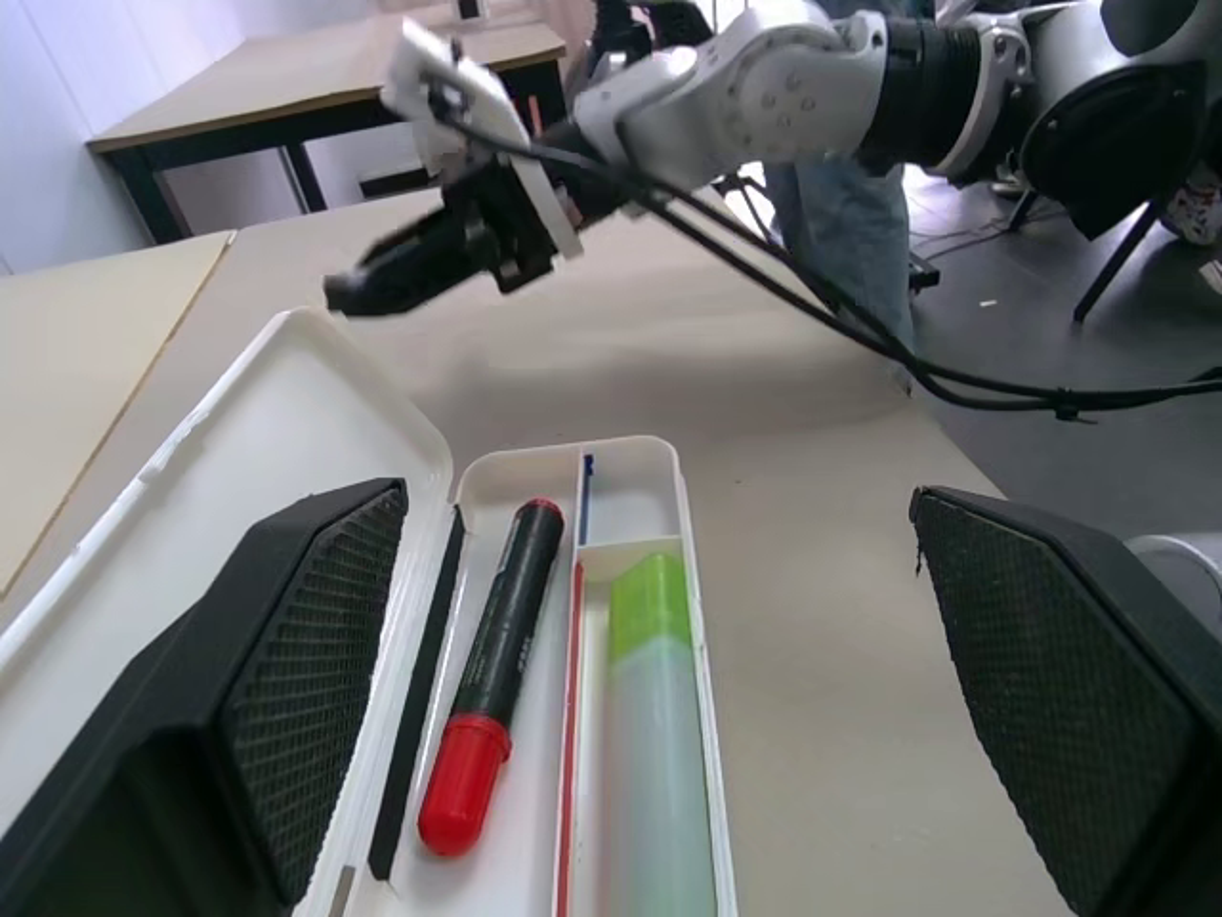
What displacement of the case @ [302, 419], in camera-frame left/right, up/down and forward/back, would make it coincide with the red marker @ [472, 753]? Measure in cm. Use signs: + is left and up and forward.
[-6.5, -9.2, -5.0]

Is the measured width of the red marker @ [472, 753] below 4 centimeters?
yes

